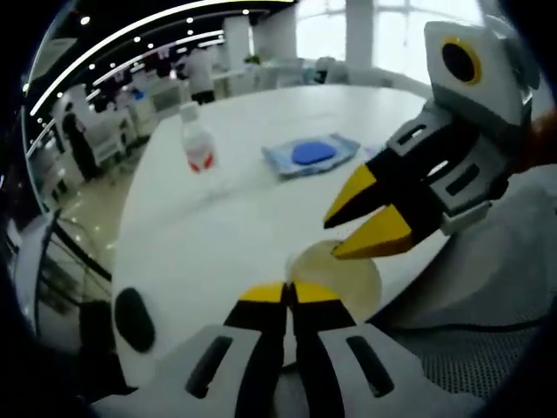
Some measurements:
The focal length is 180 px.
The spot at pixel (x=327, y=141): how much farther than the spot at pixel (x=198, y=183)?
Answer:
8.1 cm
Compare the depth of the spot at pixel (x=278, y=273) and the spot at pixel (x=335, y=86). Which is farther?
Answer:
the spot at pixel (x=335, y=86)
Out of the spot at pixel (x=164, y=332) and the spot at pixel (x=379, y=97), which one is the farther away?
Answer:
the spot at pixel (x=379, y=97)
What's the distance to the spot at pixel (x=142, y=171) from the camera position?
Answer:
43.4 cm
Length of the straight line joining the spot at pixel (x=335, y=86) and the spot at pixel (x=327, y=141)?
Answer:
100.1 cm
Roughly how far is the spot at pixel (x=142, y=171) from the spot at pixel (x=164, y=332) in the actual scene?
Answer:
47.6 cm
